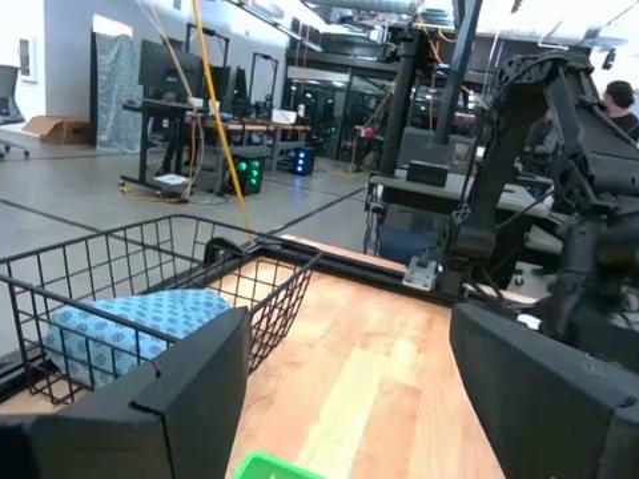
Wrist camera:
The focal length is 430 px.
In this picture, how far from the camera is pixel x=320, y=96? 586.9 cm.
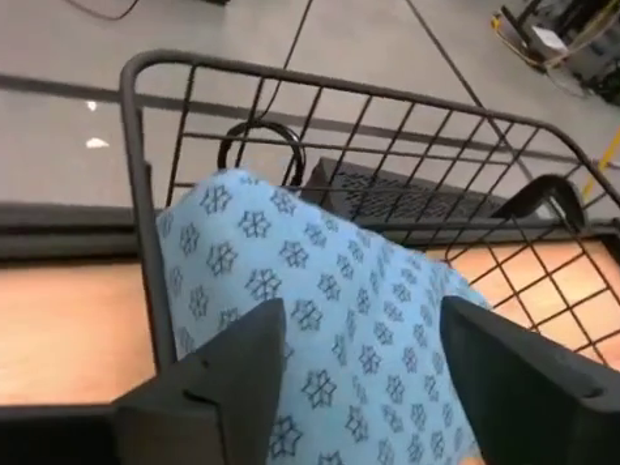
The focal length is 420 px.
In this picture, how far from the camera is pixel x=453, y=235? 35.3 cm.
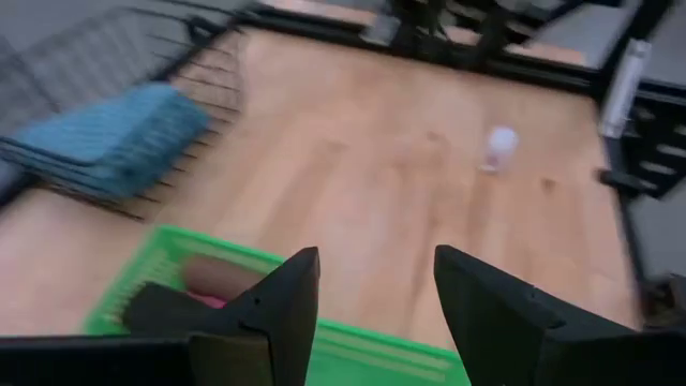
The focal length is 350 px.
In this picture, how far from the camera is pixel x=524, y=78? 65.1 cm.
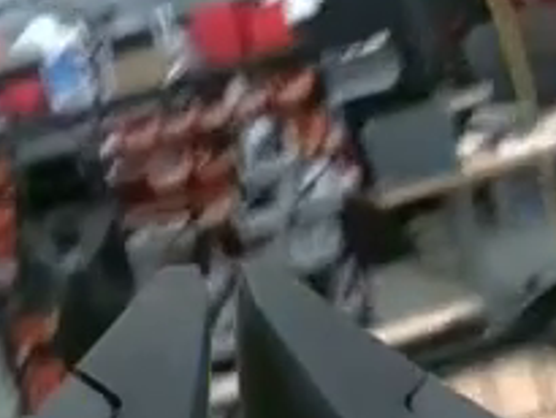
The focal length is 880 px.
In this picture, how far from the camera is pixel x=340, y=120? 245.0 cm.
